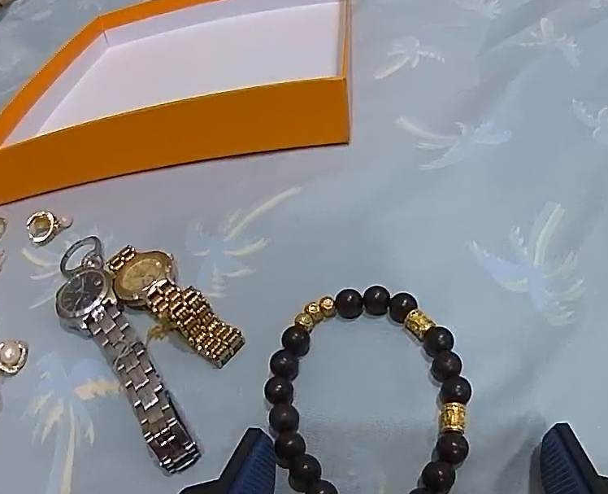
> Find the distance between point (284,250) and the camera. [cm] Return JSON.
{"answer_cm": 17.4}
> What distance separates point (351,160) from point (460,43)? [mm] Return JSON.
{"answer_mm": 134}
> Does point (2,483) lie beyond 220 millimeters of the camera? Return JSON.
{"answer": false}
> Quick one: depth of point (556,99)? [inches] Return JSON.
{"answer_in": 8.7}
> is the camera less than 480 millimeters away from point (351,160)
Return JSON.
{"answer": true}
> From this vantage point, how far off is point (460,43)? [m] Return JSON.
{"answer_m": 0.276}
